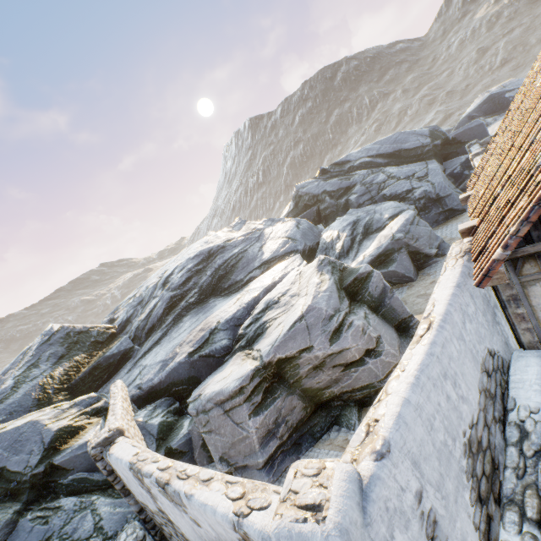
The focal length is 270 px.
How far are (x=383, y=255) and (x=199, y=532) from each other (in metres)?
11.6

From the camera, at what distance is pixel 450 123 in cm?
4181

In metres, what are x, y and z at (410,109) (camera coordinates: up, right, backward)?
(35.77, 31.08, -60.09)

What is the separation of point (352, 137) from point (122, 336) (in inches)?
3177

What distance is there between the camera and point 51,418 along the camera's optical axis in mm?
8594

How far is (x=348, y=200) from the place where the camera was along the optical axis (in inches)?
798

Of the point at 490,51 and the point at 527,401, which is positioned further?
the point at 490,51

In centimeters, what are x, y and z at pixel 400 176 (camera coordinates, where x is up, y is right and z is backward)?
(666, 917, -1911)

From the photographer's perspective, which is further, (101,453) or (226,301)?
(226,301)

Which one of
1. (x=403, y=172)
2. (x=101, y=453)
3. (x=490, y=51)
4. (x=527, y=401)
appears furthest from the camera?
(x=490, y=51)

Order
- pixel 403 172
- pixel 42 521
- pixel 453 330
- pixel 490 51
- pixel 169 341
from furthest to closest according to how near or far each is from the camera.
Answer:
pixel 490 51 > pixel 403 172 > pixel 169 341 > pixel 42 521 > pixel 453 330

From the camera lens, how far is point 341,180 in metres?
22.0

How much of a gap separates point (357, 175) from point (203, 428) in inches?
807

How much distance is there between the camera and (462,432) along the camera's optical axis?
3.47m

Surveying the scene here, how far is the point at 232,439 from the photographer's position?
705cm

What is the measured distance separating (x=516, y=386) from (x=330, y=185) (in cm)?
1979

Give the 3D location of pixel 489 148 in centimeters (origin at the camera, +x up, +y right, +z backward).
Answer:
(387, 695, -857)

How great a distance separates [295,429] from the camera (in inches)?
280

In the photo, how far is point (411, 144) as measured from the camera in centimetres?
2147

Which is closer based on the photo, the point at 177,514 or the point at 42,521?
the point at 177,514

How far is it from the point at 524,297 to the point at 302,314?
4496mm

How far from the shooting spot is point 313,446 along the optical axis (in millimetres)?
6926

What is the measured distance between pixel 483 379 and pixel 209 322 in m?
9.79
